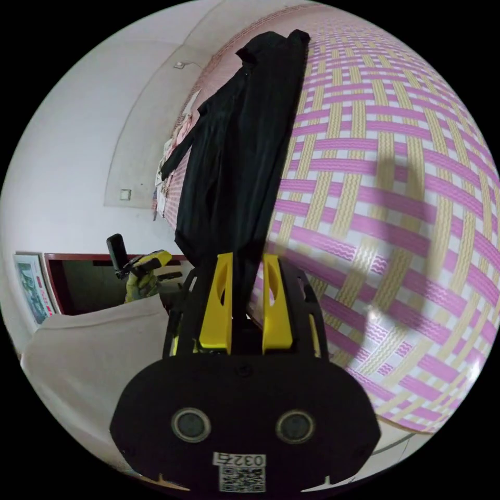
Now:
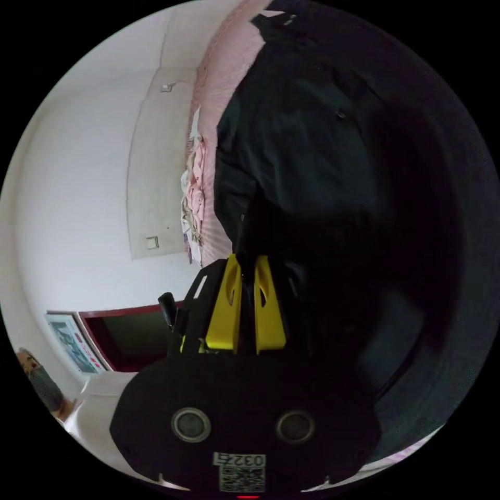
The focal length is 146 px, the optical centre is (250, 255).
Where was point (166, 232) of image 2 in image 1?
[139, 188]
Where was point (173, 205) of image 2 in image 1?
[152, 166]
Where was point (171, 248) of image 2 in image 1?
[140, 203]
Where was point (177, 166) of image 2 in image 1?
[164, 134]
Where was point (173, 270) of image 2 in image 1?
[137, 224]
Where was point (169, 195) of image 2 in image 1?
[151, 156]
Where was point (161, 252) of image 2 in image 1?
[131, 205]
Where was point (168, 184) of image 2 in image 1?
[153, 147]
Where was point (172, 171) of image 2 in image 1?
[159, 136]
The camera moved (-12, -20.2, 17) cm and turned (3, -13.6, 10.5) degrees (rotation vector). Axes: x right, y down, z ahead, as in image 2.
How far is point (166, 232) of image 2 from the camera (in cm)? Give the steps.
In image 1: (139, 188)
Lens distortion: too large to triangulate
Depth: about 123.7 cm
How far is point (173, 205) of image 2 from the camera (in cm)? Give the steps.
In image 1: (152, 166)
Lens distortion: too large to triangulate
Depth: about 122.6 cm
